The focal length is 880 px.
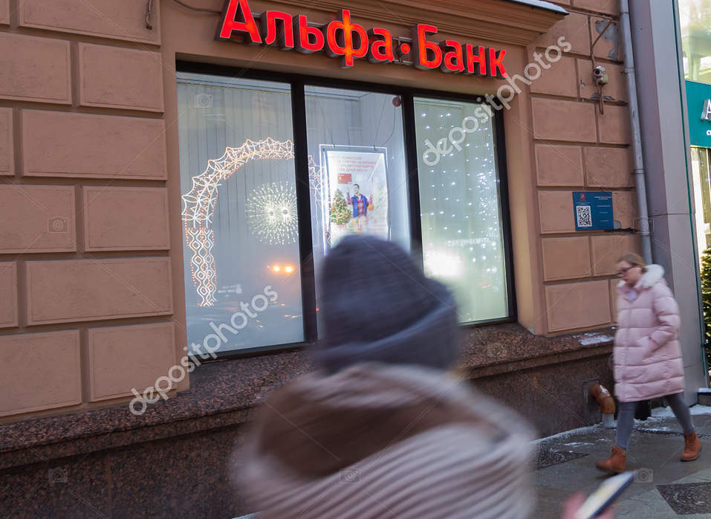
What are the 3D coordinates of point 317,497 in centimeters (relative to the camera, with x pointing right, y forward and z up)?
(-7, 177, -46)

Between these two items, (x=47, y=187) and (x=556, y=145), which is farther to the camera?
(x=556, y=145)

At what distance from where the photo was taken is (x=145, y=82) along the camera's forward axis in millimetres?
5975

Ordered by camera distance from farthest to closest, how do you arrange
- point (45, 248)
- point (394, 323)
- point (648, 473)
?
point (648, 473)
point (45, 248)
point (394, 323)

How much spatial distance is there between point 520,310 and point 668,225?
212 centimetres

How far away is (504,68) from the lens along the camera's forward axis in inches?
327

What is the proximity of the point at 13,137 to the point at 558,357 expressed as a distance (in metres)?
5.11

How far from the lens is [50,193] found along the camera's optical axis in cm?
554

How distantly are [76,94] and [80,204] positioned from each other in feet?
2.28

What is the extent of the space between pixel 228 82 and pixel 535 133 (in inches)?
125

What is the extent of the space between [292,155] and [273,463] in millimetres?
5443

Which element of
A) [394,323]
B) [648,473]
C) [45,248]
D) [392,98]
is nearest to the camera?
[394,323]

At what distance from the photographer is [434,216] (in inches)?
319

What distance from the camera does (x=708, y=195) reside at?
34.6 ft

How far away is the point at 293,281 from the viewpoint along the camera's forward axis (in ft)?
23.2

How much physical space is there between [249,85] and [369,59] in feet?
3.43

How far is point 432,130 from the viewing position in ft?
26.7

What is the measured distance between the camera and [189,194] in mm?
6586

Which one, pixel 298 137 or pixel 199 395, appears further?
pixel 298 137

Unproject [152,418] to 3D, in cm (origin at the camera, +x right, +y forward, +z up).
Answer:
(-125, 567, -98)

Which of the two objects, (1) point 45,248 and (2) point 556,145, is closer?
(1) point 45,248

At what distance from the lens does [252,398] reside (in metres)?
6.11

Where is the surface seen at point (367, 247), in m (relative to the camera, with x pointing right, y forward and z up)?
(0.03, 1.92, 0.03)
